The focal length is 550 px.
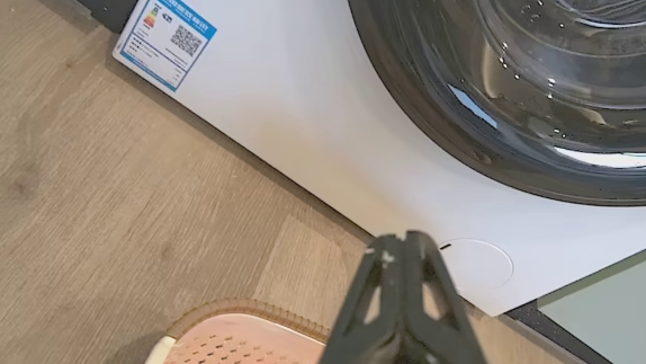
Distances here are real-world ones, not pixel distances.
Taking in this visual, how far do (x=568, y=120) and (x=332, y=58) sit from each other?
236 millimetres

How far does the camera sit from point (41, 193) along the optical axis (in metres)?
0.551

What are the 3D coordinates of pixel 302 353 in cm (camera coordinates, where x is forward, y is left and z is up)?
(46.9, 1.6, -14.3)

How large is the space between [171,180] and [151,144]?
4.7cm

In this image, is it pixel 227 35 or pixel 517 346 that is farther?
pixel 517 346

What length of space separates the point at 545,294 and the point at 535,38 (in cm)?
38.8

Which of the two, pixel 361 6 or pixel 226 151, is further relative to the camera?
pixel 226 151

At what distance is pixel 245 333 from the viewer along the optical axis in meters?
0.455

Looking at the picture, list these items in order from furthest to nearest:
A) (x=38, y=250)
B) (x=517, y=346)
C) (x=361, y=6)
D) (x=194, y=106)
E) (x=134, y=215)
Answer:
(x=517, y=346) > (x=194, y=106) > (x=134, y=215) > (x=38, y=250) > (x=361, y=6)

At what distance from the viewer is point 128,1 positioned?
23.29 inches

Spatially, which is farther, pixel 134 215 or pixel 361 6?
pixel 134 215

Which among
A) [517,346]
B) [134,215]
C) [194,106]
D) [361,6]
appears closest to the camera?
[361,6]

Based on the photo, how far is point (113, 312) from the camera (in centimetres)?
53.1

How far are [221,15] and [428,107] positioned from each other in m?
0.218

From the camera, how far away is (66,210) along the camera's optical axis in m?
0.557

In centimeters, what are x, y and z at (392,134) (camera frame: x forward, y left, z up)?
(58.8, -7.4, 5.1)

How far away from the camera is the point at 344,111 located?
58.6 centimetres

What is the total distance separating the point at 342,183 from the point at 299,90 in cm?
13.5

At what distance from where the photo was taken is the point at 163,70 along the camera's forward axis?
62.4cm

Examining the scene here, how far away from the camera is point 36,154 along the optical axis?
56.7cm

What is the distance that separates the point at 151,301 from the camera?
1.819 feet

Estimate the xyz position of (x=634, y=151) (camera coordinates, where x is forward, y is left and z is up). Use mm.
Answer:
(487, -296, 29)

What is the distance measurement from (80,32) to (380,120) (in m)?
0.355
